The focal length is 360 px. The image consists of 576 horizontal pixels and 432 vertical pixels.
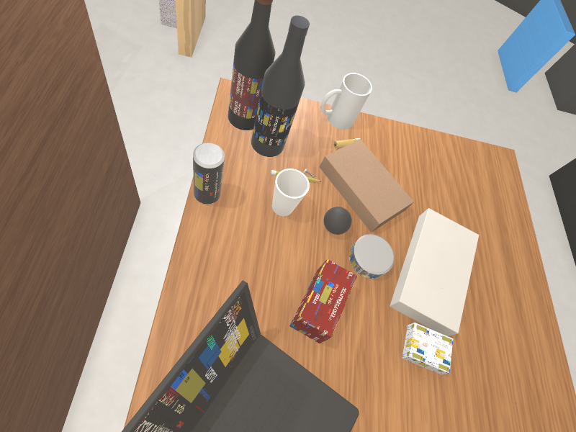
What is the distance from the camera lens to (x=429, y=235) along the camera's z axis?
75.6 cm

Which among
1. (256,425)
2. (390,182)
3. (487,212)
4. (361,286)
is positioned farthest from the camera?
(487,212)

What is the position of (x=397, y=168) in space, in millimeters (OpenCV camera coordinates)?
(262, -115, 876)

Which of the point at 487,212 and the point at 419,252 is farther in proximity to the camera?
the point at 487,212

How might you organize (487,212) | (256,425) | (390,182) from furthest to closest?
(487,212)
(390,182)
(256,425)

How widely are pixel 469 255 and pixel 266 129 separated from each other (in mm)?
492

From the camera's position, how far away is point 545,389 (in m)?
0.699

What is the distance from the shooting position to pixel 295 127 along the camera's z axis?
86.4 cm

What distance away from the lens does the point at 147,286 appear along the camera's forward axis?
4.491 feet

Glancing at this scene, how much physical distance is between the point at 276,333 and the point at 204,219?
25.2cm

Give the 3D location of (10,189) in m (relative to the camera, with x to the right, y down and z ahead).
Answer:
(-0.486, -0.046, 0.638)

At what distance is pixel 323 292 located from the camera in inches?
24.39

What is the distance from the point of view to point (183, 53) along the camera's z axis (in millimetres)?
1934

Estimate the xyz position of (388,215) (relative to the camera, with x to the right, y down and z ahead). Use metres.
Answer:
(0.208, -0.001, 0.753)

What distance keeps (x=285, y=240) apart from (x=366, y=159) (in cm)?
26.6

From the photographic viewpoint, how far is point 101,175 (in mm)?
1039

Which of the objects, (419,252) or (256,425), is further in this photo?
(419,252)

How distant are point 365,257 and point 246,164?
0.317 metres

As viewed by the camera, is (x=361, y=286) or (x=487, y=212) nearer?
(x=361, y=286)

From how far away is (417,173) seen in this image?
0.882 meters

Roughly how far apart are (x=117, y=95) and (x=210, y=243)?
1.393 meters

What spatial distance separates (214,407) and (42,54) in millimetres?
677

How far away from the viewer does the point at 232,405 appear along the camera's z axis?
1.846 ft
